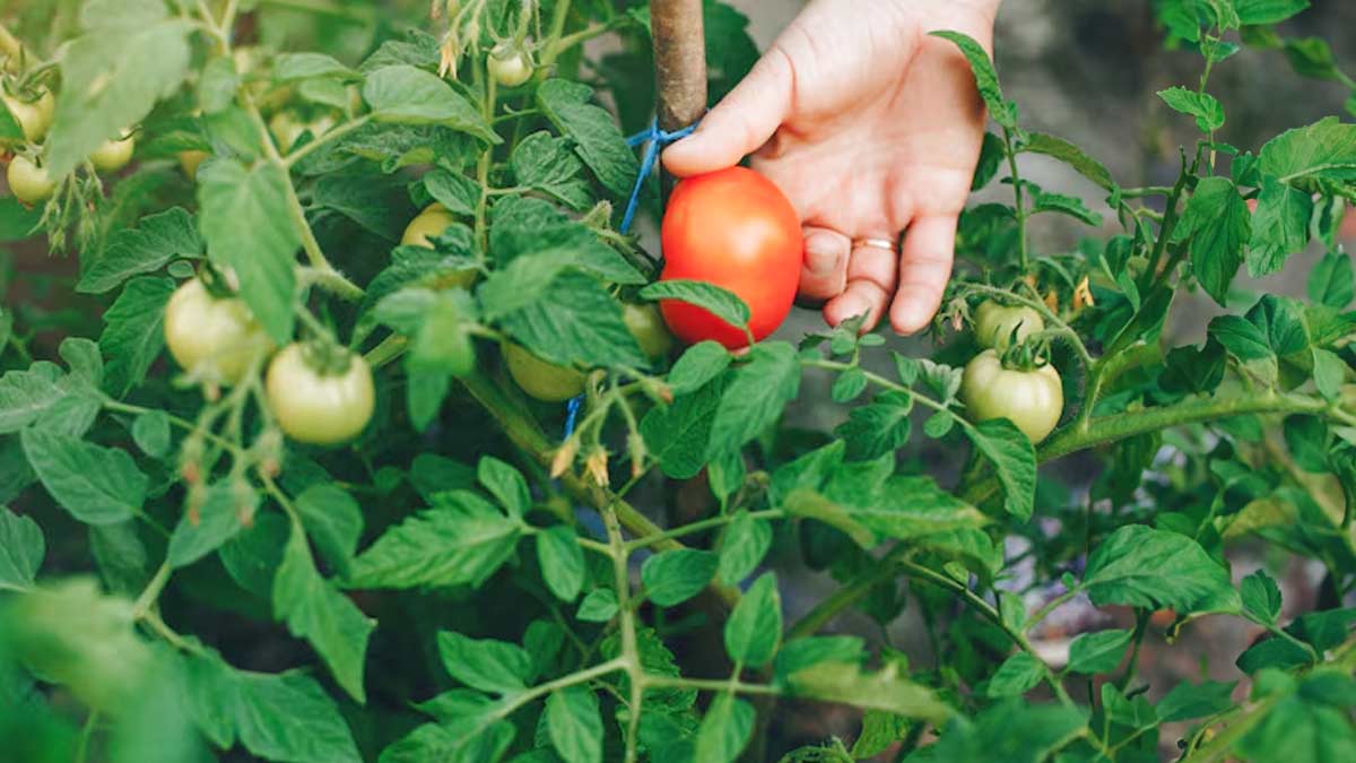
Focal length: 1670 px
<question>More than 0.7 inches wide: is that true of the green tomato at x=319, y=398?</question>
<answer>yes</answer>
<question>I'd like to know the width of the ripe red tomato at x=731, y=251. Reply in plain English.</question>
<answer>Maybe 2.1 inches.</answer>
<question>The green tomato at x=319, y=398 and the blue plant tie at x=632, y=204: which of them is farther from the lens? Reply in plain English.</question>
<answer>Farther: the blue plant tie</answer>
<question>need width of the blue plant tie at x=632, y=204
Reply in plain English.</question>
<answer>About 0.2 inches, judging by the image.</answer>
